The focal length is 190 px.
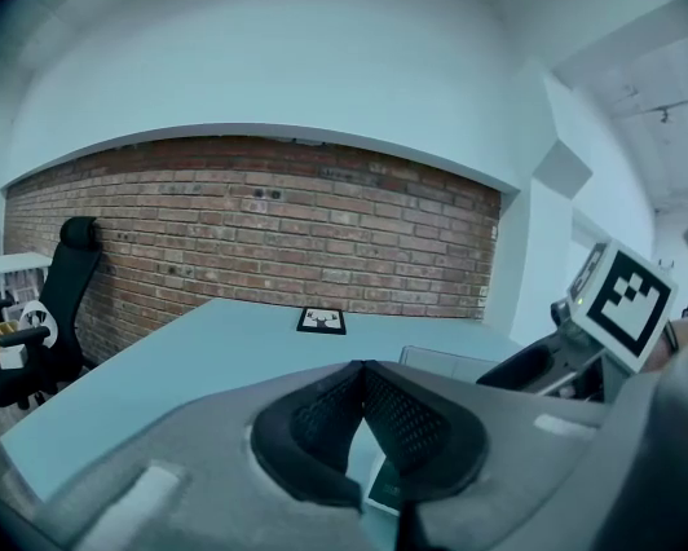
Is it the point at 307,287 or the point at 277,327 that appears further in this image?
the point at 307,287

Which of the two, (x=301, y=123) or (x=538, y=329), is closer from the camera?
(x=301, y=123)

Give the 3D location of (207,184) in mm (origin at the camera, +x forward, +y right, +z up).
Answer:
(692, -575, 370)

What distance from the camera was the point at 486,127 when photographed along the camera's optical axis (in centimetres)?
58.9

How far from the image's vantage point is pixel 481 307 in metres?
0.861

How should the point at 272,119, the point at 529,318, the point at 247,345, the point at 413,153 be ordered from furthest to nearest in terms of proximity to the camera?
the point at 529,318
the point at 413,153
the point at 272,119
the point at 247,345

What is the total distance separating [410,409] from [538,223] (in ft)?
3.425

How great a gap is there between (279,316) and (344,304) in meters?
0.262

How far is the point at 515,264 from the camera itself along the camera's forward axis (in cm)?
69.2

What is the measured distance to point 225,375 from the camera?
1.130ft

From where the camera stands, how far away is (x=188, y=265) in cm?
73.6

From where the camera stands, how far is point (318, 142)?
0.695 metres

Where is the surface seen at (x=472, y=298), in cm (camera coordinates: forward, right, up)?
(84.9, 63.7, -11.9)

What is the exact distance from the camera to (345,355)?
0.489 meters

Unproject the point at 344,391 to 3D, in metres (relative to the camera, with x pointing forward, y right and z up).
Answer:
(0.090, -0.001, -0.057)

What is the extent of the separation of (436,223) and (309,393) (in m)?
0.864

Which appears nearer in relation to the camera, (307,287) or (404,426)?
(404,426)

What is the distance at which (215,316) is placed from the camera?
23.33 inches

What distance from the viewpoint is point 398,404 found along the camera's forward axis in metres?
0.076

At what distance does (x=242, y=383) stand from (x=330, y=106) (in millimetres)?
833

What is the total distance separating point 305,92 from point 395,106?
0.329m

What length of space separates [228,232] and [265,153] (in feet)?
1.147

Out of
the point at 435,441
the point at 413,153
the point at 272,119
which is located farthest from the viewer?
the point at 413,153
